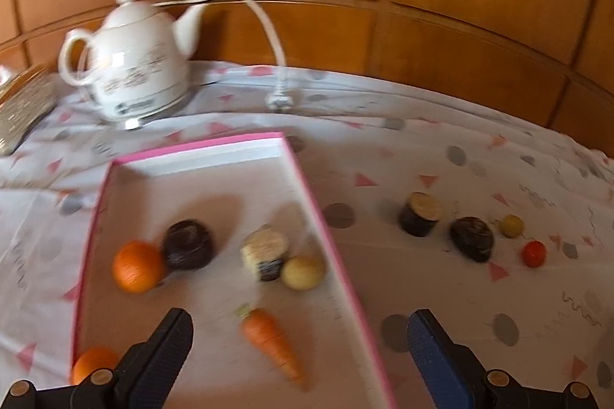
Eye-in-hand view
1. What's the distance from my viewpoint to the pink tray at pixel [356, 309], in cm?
19cm
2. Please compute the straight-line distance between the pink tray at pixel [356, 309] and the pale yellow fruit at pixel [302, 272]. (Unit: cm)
5cm
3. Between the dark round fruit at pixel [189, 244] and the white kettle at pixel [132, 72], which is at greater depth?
the white kettle
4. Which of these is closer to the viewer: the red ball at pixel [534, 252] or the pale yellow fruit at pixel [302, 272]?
the pale yellow fruit
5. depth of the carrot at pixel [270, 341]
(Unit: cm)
19cm
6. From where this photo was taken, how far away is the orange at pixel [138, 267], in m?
0.20m
